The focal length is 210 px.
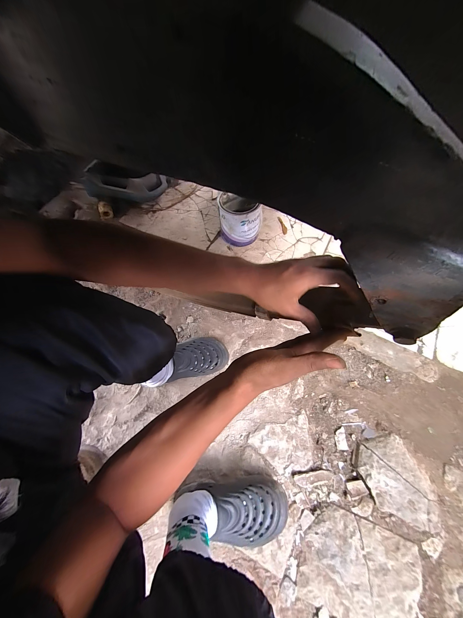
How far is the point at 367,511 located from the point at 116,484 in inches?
23.33

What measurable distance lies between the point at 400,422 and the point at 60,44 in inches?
33.74

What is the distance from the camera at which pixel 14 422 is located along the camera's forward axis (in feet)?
0.78

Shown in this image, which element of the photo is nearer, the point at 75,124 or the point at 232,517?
the point at 75,124

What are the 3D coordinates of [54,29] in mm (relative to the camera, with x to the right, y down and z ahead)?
(-105, -165, 125)

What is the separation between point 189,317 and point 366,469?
2.089 ft

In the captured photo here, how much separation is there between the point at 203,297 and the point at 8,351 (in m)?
0.30

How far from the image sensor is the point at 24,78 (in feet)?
0.52

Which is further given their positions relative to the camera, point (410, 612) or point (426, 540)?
point (426, 540)

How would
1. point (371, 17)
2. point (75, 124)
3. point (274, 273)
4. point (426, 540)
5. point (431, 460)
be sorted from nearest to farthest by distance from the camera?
1. point (371, 17)
2. point (75, 124)
3. point (274, 273)
4. point (426, 540)
5. point (431, 460)

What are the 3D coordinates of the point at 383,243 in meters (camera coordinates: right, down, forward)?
(0.123, -0.053, 0.171)

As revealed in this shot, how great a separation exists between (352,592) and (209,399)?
0.60 meters

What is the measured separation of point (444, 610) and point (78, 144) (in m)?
0.99

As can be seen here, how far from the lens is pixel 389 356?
0.64 meters

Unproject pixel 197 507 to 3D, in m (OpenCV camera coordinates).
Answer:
(-0.070, 0.403, 0.430)

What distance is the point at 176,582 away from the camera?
271 mm

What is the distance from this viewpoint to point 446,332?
2.149 ft

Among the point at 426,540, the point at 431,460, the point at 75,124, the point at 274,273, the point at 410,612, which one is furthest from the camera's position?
the point at 431,460

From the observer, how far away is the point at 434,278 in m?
0.18

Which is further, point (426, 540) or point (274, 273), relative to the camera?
point (426, 540)

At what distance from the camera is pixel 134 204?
0.92 metres

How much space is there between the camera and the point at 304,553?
1.589 ft

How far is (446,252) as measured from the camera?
0.16 metres
